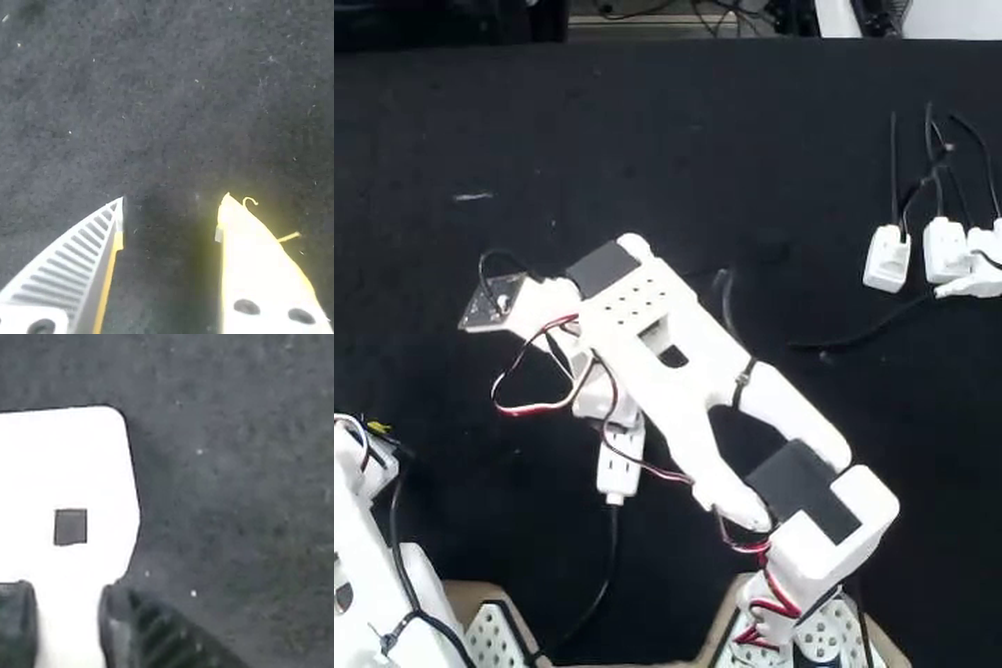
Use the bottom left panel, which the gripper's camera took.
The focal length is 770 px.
Seen from the camera, the spot at pixel (80, 620) lies at a depth of 13.0 centimeters.
The spot at pixel (208, 339) and the spot at pixel (188, 554) are 5.0 centimeters apart.
The scene depth at the spot at pixel (208, 339) is 14.6 centimeters.
The distance from the camera to the spot at pixel (188, 554) is 17.3 centimeters.
The segment joining the spot at pixel (43, 501) and the spot at pixel (242, 391) has a length of 4.4 centimeters.
The distance between the lens and the spot at pixel (263, 409) is 15.3 centimeters.
Looking through the camera, the spot at pixel (242, 391) is about 15.1 centimeters away.
